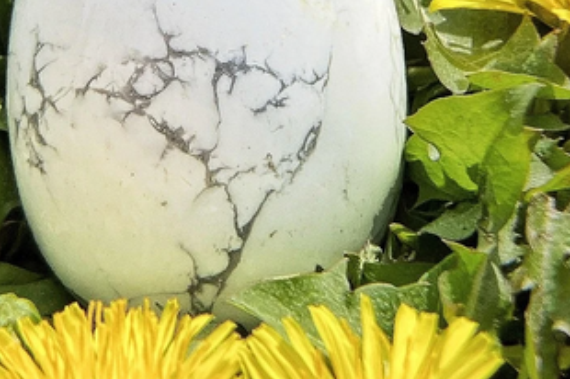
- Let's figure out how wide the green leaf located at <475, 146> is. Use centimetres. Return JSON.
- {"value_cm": 1.7}
